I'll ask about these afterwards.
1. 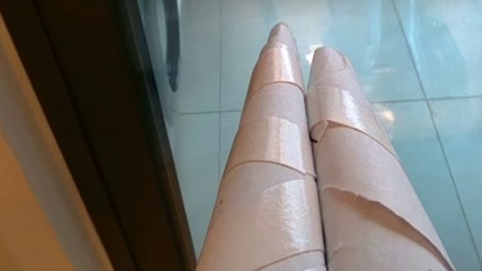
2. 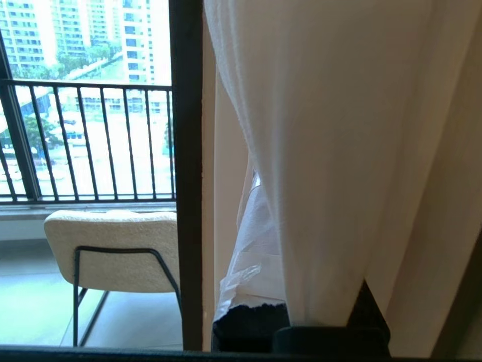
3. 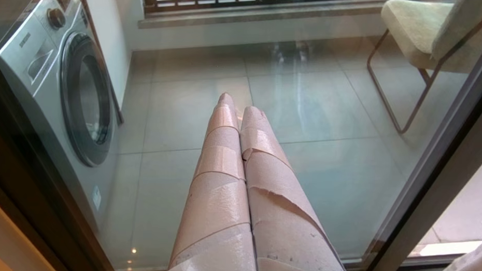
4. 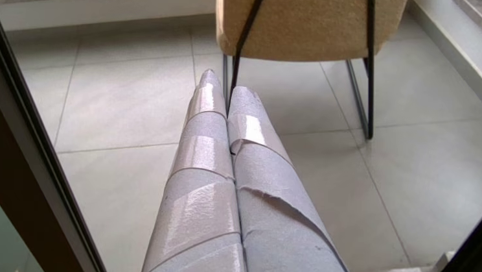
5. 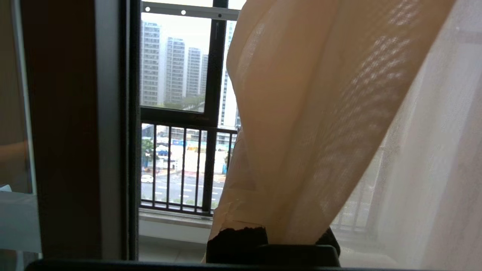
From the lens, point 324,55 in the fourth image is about 140.7 cm away.
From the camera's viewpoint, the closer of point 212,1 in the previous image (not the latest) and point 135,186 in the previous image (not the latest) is point 135,186 in the previous image (not the latest).
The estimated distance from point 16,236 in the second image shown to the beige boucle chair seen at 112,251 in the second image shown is 130.7 cm.
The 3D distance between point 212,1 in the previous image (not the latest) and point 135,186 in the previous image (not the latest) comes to 112.2 cm.
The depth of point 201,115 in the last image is 182.0 cm.
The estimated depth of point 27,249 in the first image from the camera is 57.2 cm.
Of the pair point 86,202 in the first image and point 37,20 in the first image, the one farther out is point 86,202 in the first image.
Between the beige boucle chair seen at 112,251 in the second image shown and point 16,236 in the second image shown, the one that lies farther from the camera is point 16,236 in the second image shown.
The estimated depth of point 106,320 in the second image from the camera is 166.2 cm.
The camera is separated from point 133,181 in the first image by 65.0 cm.
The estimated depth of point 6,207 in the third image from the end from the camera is 50.4 cm.
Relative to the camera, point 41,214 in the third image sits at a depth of 54.0 cm.
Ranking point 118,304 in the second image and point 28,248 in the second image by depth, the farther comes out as point 28,248 in the second image.
